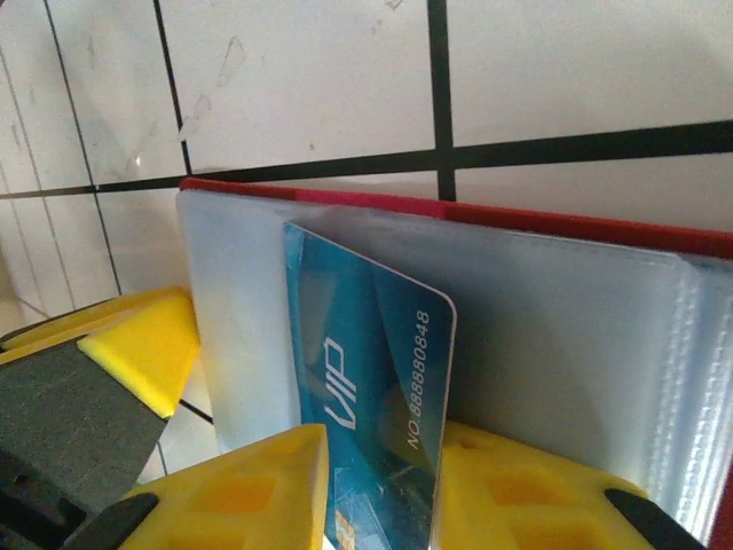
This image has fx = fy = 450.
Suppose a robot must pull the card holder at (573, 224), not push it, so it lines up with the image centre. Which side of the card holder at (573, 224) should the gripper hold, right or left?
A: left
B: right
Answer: A
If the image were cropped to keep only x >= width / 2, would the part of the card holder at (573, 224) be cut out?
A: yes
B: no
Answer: B
